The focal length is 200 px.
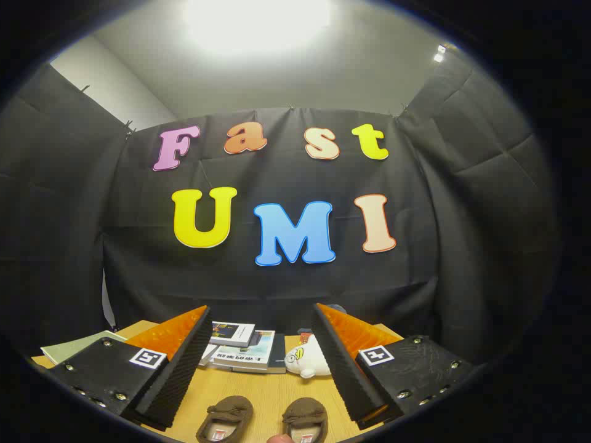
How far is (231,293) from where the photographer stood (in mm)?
813

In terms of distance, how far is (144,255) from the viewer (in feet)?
2.615

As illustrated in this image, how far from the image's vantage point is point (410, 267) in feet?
2.766

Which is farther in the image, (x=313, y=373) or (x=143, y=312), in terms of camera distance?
(x=143, y=312)

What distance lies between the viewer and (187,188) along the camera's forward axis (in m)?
0.899

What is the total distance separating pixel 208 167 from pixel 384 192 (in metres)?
0.909

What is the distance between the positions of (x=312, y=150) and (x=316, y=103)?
1636 mm

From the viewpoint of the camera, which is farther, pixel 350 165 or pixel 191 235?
pixel 350 165

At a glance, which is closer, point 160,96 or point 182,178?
point 182,178

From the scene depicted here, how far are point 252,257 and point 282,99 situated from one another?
2.183 metres

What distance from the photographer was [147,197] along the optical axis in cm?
86.1

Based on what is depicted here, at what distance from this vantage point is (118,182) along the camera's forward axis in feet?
2.714

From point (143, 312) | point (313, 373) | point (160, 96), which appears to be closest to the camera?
point (313, 373)

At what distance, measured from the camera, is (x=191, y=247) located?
840 millimetres

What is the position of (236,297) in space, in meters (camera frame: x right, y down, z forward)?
(-0.255, 0.389, 0.811)

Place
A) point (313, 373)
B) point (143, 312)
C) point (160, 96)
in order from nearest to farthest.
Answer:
point (313, 373)
point (143, 312)
point (160, 96)

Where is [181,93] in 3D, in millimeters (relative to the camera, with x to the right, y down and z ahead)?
(-1276, -1848, 1682)

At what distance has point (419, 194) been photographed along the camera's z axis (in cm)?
94.6

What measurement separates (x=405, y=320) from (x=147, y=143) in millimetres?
1831

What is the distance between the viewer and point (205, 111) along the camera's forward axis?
211.0 centimetres

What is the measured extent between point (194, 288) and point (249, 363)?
52.8 centimetres

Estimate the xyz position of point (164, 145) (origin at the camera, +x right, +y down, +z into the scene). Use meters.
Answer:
(-0.753, -0.537, 0.933)

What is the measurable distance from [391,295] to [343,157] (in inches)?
32.02
